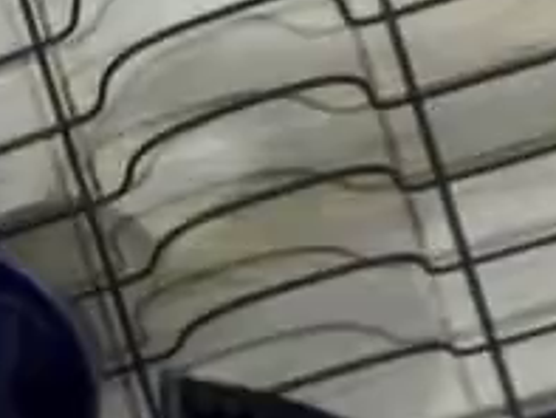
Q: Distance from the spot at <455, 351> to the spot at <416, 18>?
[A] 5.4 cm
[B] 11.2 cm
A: [B]
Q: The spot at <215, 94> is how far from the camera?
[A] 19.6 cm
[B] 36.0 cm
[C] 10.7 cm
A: [B]
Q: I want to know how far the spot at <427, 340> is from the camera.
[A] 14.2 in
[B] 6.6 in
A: [A]
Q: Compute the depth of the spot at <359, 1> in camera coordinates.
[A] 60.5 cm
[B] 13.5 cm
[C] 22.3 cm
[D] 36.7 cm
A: [D]
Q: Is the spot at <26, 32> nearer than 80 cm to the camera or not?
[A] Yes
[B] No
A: [A]
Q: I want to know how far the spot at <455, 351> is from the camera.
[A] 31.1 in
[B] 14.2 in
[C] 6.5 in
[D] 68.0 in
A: [B]
